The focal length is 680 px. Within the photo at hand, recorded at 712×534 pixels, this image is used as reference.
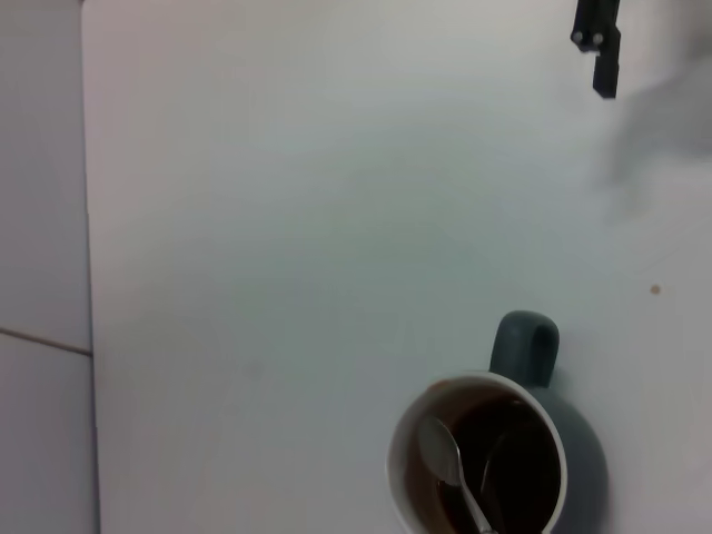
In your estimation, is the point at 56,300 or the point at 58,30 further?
the point at 58,30

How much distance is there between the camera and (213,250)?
0.505m

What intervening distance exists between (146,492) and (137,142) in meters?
0.291

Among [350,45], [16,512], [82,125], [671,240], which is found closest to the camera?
[671,240]

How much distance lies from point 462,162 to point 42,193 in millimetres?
332

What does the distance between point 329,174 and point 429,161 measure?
0.075m

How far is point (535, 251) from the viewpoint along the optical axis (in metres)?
0.390

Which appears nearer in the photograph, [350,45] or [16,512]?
[16,512]

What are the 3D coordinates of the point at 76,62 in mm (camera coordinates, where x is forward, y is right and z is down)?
(645, -256, -195)

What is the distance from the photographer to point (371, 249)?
442mm

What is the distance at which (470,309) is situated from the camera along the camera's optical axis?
1.302 ft

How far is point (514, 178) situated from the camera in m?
0.412

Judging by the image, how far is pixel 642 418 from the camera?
337 mm

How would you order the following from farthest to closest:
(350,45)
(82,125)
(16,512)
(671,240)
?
1. (82,125)
2. (350,45)
3. (16,512)
4. (671,240)

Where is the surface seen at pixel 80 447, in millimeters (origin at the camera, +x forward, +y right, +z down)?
(484, -190, 126)

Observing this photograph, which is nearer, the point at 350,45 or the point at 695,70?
the point at 695,70

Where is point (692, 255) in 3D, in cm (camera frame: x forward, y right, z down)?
(35.1, 17.6, -0.8)

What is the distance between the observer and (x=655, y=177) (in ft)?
1.224

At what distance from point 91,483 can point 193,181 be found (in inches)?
9.24

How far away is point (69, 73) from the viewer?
62.9 cm

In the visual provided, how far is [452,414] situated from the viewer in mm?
333

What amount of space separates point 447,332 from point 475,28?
21.2 cm

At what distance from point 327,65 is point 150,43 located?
203 millimetres
